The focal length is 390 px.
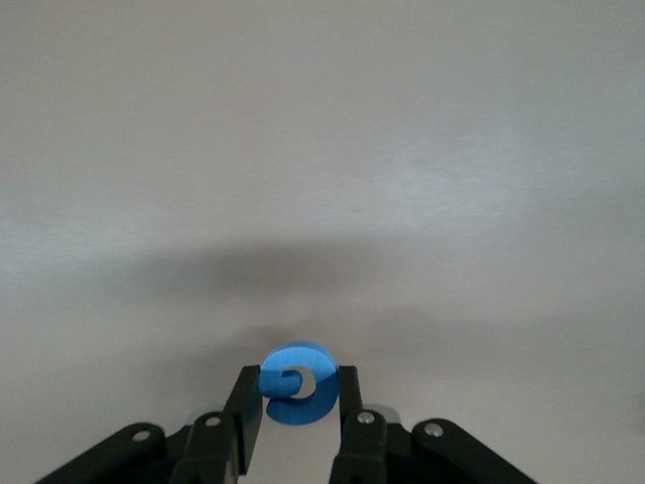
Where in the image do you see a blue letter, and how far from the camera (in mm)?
(297, 385), 147 mm

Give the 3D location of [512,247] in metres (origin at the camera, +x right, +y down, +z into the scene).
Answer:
(0.103, 0.002, 0.213)

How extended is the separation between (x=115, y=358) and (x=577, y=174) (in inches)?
11.13

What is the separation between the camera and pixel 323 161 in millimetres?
217

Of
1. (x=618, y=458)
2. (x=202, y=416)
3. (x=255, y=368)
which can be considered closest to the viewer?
(x=202, y=416)

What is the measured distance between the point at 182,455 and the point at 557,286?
0.201m

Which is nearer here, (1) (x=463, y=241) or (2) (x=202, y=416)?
(2) (x=202, y=416)

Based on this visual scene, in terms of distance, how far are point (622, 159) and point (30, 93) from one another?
0.335 metres

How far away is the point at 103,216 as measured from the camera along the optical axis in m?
0.227

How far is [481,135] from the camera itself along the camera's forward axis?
211 mm

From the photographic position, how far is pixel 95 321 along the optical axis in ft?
0.754

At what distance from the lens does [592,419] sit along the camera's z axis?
215mm

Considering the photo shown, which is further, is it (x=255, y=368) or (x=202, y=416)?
(x=255, y=368)

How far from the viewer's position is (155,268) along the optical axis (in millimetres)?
226

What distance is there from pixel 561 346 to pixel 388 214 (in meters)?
0.121

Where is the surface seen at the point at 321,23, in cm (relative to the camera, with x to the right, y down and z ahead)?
(-0.1, -12.1, 21.4)

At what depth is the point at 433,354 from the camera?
218mm

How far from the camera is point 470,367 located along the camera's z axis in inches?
8.56
